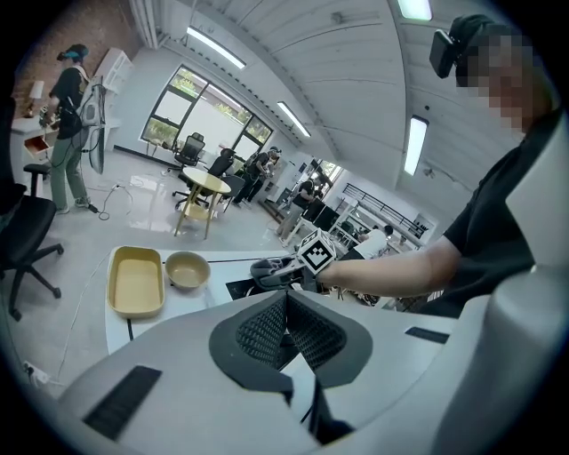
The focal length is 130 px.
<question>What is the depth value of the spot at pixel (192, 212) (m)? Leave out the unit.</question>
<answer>1.505</answer>
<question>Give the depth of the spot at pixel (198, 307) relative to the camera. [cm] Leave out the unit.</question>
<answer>27.1</answer>
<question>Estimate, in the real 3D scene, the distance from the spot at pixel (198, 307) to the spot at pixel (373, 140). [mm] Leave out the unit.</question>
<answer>3348</answer>
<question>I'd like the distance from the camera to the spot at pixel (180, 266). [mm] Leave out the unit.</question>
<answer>320</answer>
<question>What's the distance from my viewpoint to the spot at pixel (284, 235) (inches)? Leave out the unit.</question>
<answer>128.2</answer>
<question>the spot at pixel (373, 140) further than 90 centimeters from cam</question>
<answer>Yes</answer>
